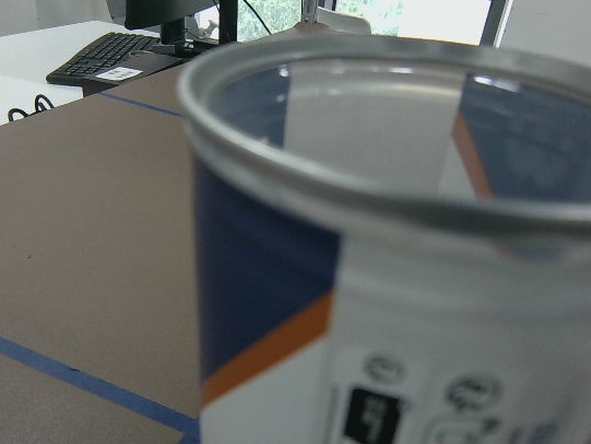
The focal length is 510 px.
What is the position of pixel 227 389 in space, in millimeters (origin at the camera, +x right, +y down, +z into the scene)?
(-16, 41, 122)

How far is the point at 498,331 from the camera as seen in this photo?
0.097 meters

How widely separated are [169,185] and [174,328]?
0.203m

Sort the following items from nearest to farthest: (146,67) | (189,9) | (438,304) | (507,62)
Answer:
(438,304)
(507,62)
(146,67)
(189,9)

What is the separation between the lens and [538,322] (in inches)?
3.89

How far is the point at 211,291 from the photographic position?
0.389 feet

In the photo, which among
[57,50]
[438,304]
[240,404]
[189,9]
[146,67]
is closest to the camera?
[438,304]

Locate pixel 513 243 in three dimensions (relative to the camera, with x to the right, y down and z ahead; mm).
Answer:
(40, 4, 94)

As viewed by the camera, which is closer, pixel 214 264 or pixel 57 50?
pixel 214 264

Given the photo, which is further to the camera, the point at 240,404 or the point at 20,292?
the point at 20,292

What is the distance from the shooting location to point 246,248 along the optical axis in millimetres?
105

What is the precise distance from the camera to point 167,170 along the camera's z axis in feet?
1.717

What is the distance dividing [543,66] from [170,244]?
289 mm

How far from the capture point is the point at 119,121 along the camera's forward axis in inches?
24.35

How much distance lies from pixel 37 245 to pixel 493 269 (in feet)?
1.230

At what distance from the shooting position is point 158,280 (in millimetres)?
368

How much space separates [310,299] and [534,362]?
49mm

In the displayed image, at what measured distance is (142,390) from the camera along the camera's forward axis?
0.282 metres

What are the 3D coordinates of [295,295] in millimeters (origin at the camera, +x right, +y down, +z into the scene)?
(0, 15, 101)

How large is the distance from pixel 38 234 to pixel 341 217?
372mm

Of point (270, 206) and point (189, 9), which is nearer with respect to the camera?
point (270, 206)

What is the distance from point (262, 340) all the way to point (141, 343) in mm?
228

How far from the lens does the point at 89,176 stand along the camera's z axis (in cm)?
49.0
